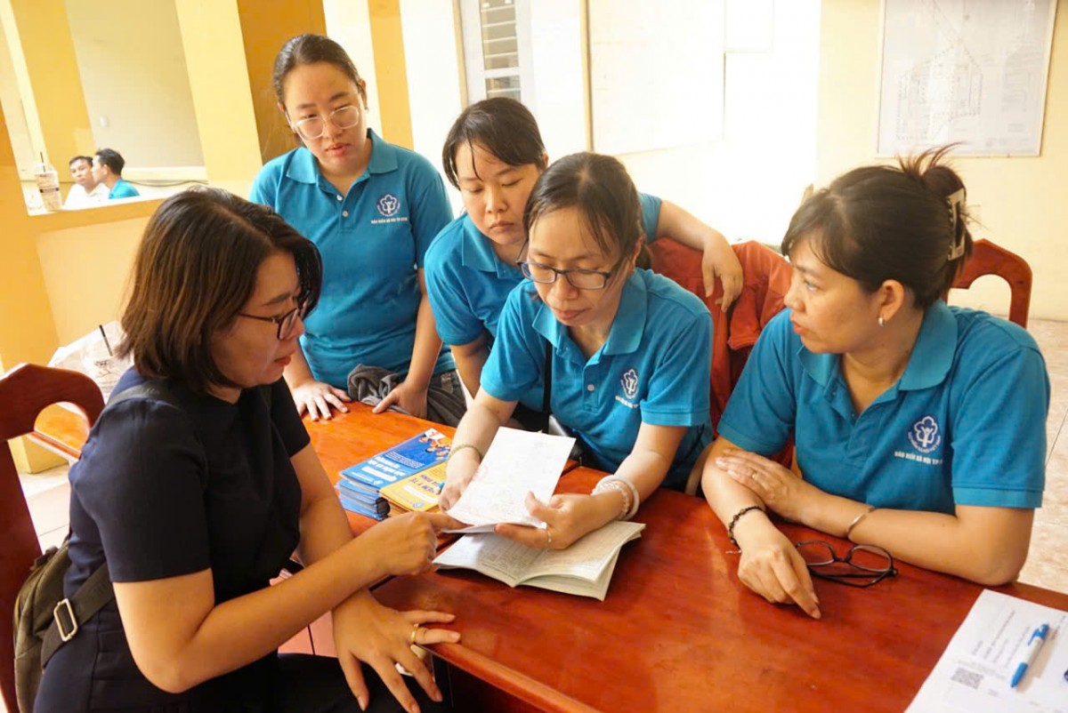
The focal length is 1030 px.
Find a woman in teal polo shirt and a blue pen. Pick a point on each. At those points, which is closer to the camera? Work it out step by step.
Woman in teal polo shirt: at (885, 395), depth ≈ 139.6 cm
Blue pen: at (1031, 652), depth ≈ 113.8 cm
Comparison: 113.8 < 139.6
Closer to the camera: blue pen
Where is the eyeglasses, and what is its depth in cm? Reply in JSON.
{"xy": [570, 276], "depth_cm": 154.0}
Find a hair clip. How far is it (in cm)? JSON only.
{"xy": [954, 220], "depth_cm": 133.7}
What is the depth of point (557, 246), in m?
1.526
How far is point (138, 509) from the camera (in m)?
1.153
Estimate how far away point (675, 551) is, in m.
1.402
